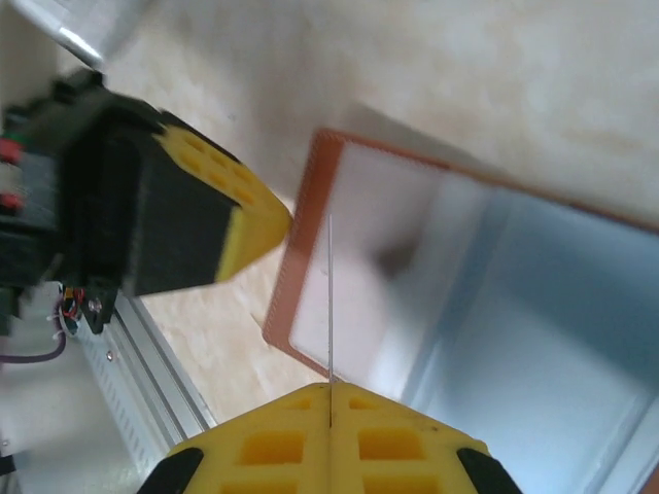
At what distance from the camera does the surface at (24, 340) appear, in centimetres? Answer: 57.7 cm
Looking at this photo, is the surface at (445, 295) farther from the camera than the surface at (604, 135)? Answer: yes
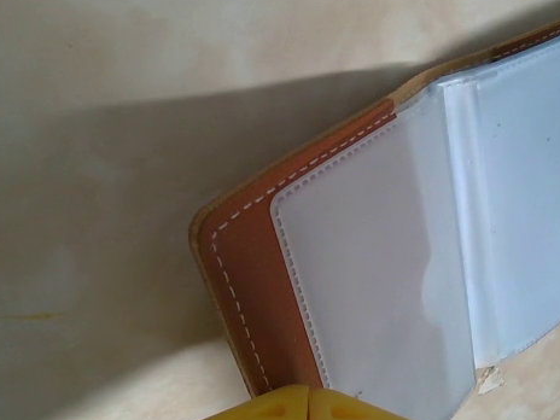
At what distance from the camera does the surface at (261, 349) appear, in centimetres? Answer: 9.0 cm
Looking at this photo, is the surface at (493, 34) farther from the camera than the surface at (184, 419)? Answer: yes
